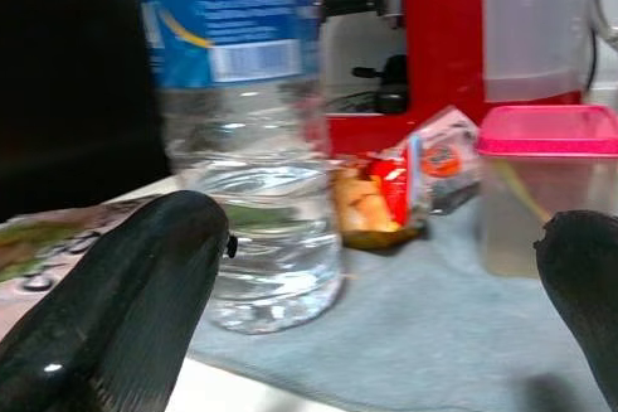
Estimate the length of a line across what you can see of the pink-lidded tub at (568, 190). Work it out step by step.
Real size ≈ 5.1 cm
Edges: (483, 192), (617, 189)
Size in pixels = √((617 - 483)² + (192 - 189)²) = 134 px
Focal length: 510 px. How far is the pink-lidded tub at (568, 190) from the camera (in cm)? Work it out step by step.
Depth = focal length · real size / size in pixels = 510 · 5.1 / 134 = 19.4 cm
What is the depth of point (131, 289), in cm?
6.6
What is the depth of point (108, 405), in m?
0.061
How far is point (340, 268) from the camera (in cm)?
21.9
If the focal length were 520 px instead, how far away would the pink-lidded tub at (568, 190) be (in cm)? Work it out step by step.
Depth = focal length · real size / size in pixels = 520 · 5.1 / 134 = 19.8 cm
